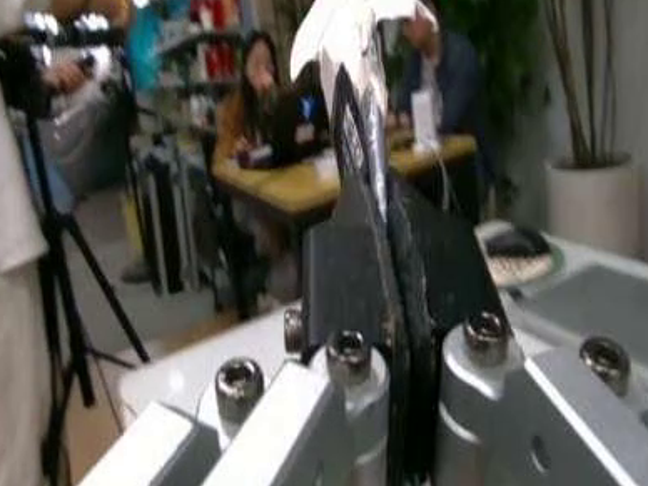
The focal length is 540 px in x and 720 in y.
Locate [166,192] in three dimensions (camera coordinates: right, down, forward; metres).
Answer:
(-0.962, -0.232, 3.262)

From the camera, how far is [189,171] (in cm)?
333.2

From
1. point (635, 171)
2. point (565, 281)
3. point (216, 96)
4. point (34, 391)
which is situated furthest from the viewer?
point (216, 96)

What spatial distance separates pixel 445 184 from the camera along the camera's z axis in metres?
1.949

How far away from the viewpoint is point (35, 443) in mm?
1295

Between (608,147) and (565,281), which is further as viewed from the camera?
(608,147)

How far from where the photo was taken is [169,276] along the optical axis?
3378mm

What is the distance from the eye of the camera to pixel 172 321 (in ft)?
10.281

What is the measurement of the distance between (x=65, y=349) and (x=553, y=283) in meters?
1.246

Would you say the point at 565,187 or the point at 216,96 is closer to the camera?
the point at 565,187

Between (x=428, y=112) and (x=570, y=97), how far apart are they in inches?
35.53

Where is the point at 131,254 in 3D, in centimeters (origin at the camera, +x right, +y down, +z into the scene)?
(-144.3, 6.0, 401.9)

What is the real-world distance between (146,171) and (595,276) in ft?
9.428

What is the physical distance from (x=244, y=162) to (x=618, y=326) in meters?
1.873

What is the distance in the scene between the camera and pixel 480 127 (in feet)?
8.399

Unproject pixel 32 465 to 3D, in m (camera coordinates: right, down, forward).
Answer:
(-0.692, 0.394, 1.290)

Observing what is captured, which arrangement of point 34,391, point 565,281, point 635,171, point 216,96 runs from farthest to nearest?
1. point 216,96
2. point 635,171
3. point 34,391
4. point 565,281

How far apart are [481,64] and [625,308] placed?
1.999 m

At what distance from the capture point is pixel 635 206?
2.366 m

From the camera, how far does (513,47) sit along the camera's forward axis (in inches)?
108.99

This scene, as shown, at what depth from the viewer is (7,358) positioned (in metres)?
1.226

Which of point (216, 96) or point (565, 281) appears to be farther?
point (216, 96)

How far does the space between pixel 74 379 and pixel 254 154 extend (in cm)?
113.6
